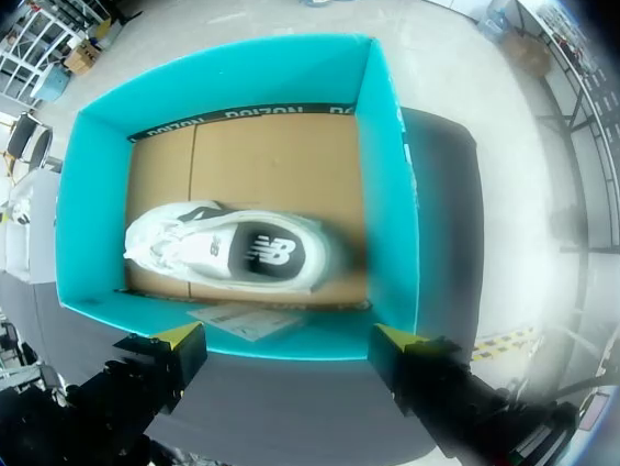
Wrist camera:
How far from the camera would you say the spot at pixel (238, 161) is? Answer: About 12.3 in.
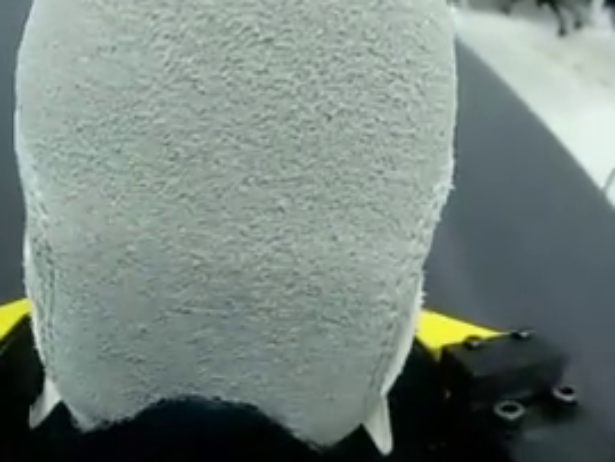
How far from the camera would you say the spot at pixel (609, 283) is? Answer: About 6.8 in.
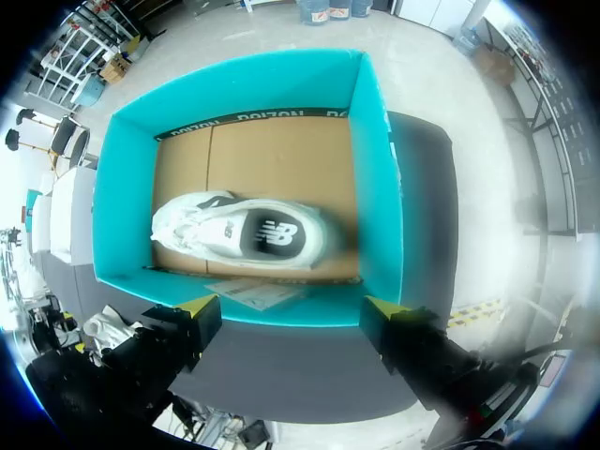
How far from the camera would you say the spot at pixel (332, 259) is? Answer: About 11.7 in.
